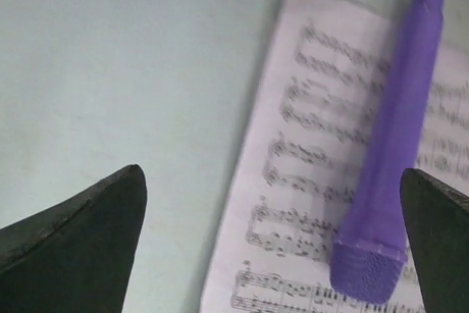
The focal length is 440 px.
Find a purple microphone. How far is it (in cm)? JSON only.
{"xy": [368, 252], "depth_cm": 26.3}
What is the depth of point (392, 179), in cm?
28.9
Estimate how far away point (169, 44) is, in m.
0.292
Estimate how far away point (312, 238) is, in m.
0.299
